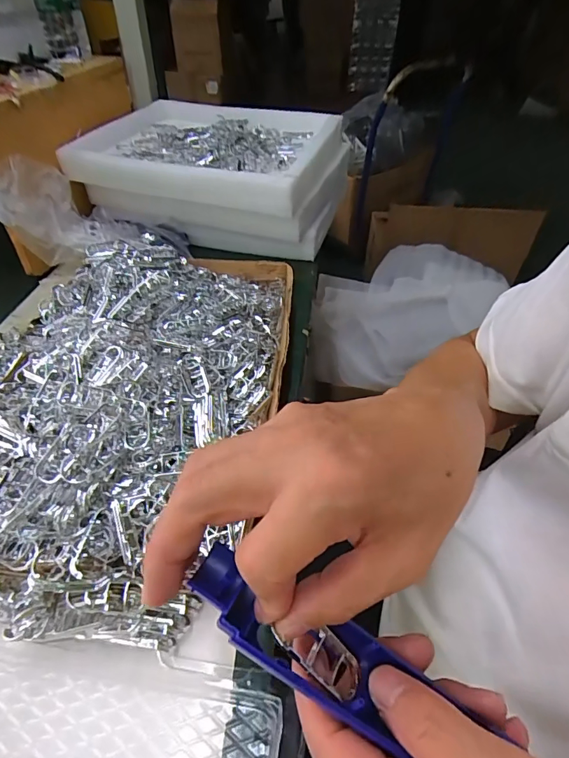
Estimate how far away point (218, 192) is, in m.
0.655
